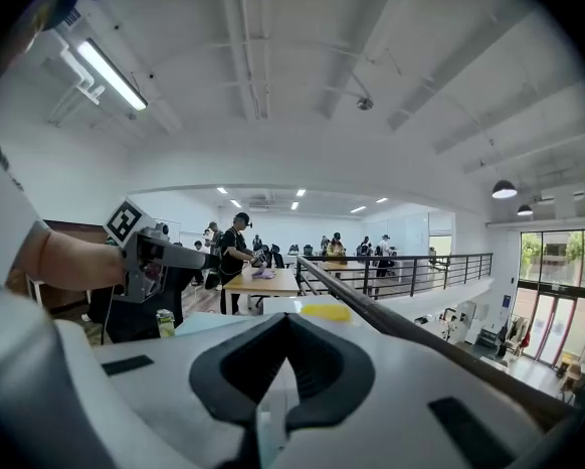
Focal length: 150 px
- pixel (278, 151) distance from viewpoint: 227cm
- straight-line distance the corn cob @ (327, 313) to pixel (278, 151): 246cm
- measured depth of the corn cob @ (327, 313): 38cm
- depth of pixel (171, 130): 197cm
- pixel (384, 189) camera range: 249cm
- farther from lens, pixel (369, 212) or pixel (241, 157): pixel (369, 212)
